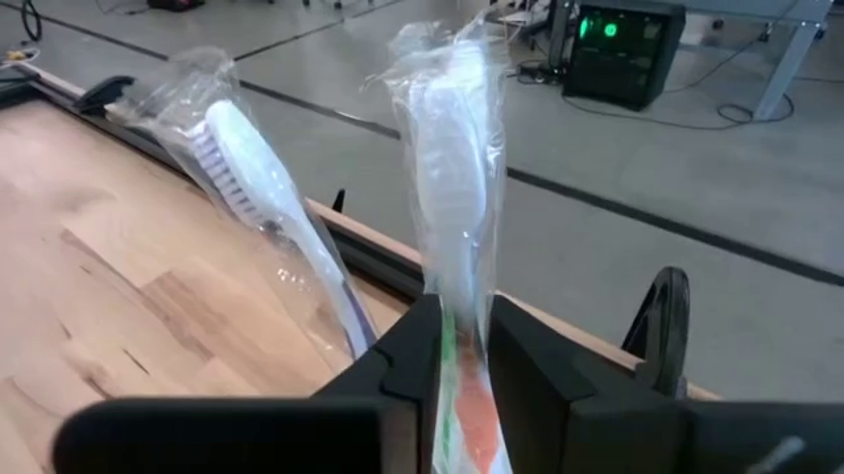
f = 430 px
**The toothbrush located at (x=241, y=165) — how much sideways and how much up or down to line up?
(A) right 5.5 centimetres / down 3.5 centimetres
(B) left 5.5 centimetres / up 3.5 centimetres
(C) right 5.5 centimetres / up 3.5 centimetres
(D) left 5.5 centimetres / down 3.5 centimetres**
B

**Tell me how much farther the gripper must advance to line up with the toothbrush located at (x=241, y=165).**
0.9 centimetres

